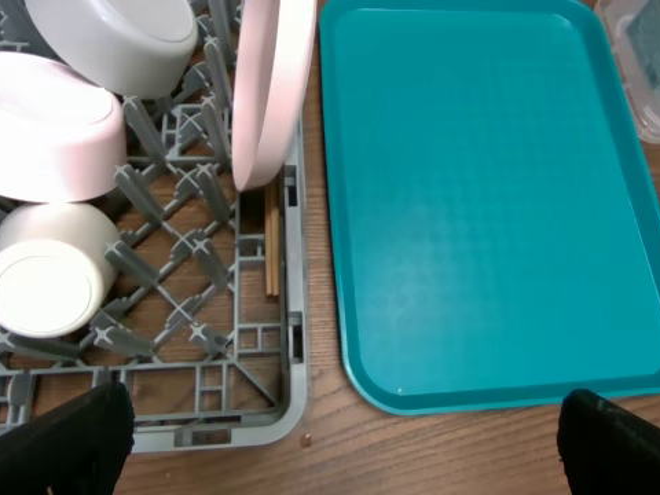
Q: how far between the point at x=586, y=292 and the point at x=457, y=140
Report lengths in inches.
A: Approx. 7.0 inches
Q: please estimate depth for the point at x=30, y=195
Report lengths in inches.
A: Approx. 11.3 inches
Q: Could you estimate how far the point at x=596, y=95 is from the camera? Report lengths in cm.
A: Approx. 44.7 centimetres
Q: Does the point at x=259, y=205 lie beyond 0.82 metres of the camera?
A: No
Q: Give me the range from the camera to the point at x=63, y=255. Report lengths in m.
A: Approx. 0.244 metres
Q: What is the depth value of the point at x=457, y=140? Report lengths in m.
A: Approx. 0.418 metres
